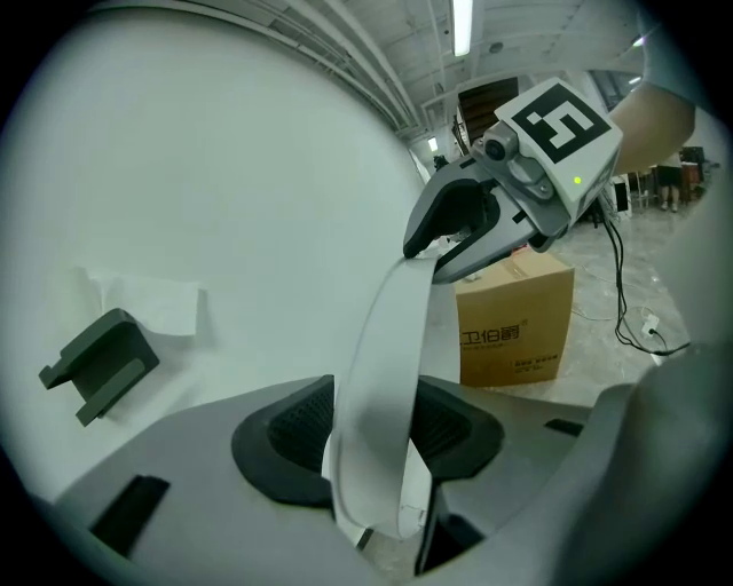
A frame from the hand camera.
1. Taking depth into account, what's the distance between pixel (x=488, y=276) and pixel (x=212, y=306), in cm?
Looks like 94 centimeters.
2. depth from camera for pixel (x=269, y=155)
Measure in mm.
Close to 437 millimeters.
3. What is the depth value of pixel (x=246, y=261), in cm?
It's about 36 centimeters away.
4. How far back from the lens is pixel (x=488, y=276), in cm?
Roughly 67 centimeters.
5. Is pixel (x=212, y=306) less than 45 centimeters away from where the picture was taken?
yes
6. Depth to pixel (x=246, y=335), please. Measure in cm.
About 33 centimeters.
